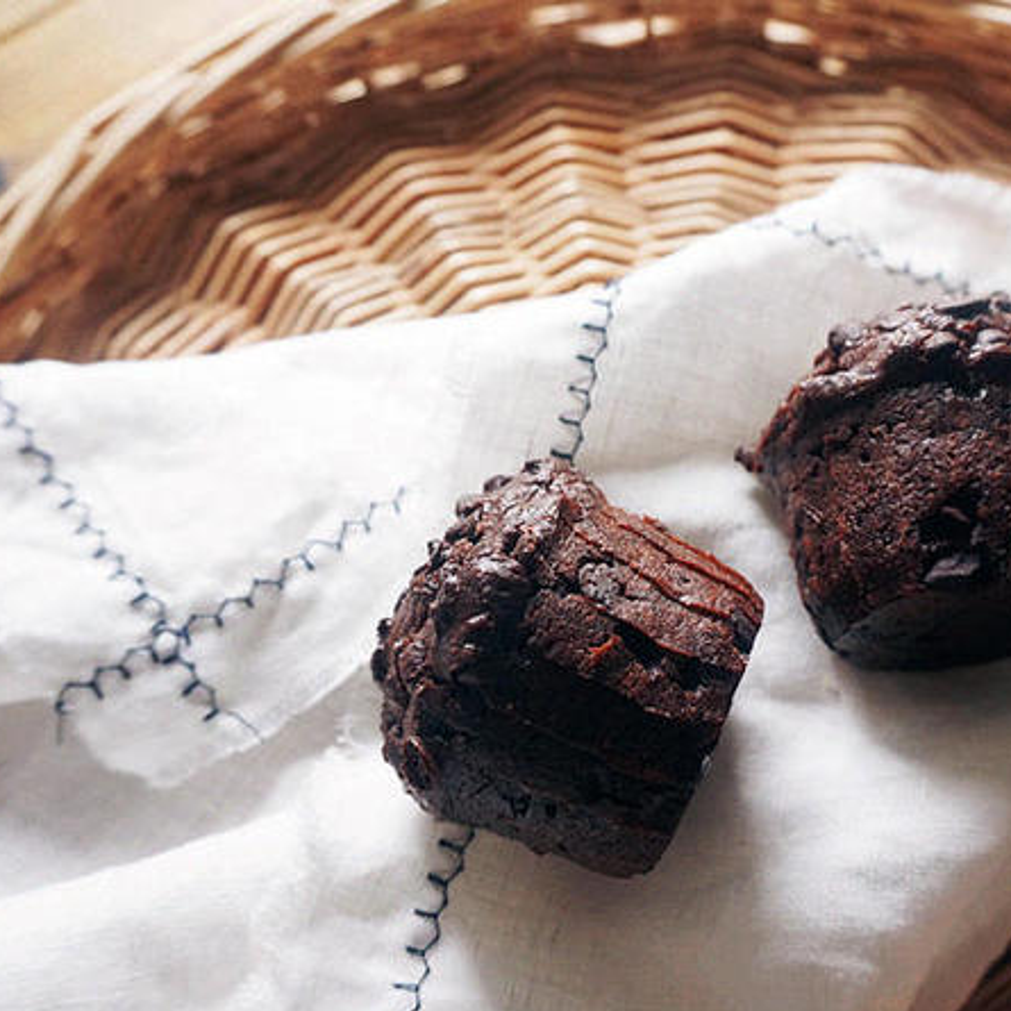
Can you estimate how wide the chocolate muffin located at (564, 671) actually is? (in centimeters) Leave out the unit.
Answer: 6.5
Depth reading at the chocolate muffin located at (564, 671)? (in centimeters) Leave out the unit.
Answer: 31.4
